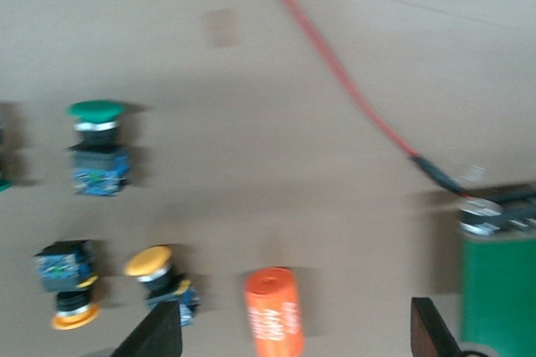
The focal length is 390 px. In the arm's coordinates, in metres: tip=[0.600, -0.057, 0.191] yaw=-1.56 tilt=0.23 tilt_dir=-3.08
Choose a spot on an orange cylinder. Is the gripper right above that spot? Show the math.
Orange cylinder: pixel (273, 315)
Where the gripper would land: (308, 159)
Gap right in the picture ≈ -0.035 m
Gap up in the picture ≈ -0.135 m
Picture right, in the arm's axes = (cos(yaw), sin(yaw)) = (cos(-1.56), sin(-1.56)) = (0.011, -1.000)
Picture up, in the arm's axes = (-sin(yaw), cos(yaw)) = (1.000, 0.011)
Move = gap right × picture right + gap up × picture up = -0.035 × (0.011, -1.000) + (-0.135) × (1.000, 0.011) = (-0.135, 0.034) m
New position = tip + move = (0.600, -0.057) + (-0.135, 0.034) = (0.465, -0.023) m
Distance to move = √((-0.135)² + 0.034²) = 0.139 m
Lined up (within 0.02 m)? 0.139 ≥ 0.02, so no
